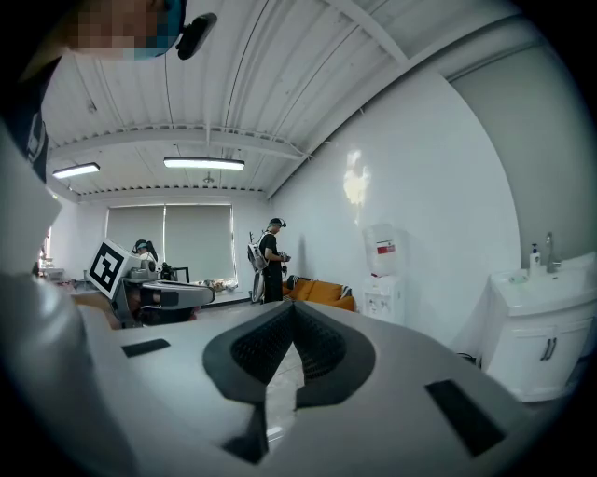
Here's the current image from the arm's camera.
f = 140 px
Please compare the point at x=304, y=207 and the point at x=344, y=132 and say which is nearer to the camera. the point at x=344, y=132
Estimate how far from the lens the point at x=251, y=280 is. 3.26m
how far away is the point at x=260, y=159 from the camera in this shot 2.37m
